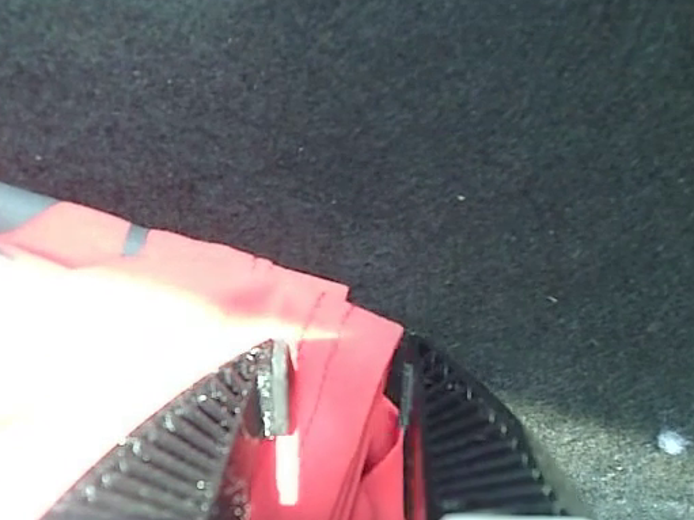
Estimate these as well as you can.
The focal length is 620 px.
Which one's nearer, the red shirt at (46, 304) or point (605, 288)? The red shirt at (46, 304), by the look of it.
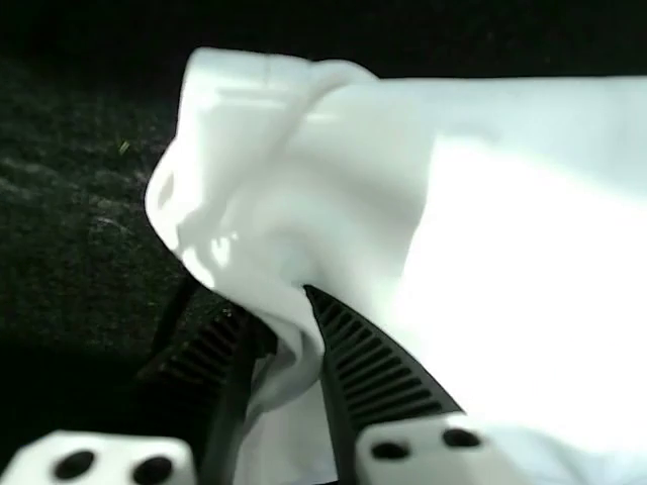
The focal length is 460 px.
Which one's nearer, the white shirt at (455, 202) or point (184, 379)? Point (184, 379), by the look of it.
